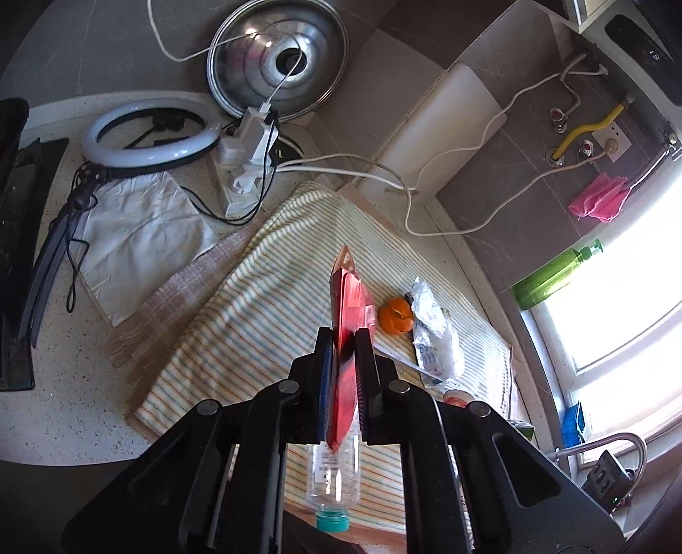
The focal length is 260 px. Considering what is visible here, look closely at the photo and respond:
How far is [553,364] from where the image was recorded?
22.41 inches

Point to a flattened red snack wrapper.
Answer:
[346,311]

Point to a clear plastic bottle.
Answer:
[335,473]

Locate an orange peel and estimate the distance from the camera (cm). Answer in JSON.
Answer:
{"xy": [397, 320], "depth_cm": 36.1}

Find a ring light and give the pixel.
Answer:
[149,134]

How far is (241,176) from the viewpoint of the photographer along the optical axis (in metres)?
0.32

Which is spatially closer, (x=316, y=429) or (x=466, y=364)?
(x=316, y=429)

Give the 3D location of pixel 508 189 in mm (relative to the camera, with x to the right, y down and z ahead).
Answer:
(414, -204, 537)

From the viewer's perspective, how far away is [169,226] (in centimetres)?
28.3

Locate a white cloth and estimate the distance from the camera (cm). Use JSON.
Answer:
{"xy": [137, 239], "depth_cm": 24.7}

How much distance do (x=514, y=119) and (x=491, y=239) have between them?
32.6cm

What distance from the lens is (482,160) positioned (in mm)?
574

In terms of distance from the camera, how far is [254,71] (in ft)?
1.19

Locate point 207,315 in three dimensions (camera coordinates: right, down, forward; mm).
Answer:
(-140, 45, 244)

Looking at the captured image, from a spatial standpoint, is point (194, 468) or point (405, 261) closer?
point (194, 468)

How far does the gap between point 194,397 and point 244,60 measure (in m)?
0.52

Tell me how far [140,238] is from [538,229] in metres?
0.76

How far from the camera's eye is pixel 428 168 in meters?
0.56

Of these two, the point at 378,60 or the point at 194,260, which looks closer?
the point at 194,260

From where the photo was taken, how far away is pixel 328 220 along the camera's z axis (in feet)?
1.40

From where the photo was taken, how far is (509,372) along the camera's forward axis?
1.658 feet

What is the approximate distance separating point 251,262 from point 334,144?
37.5 cm
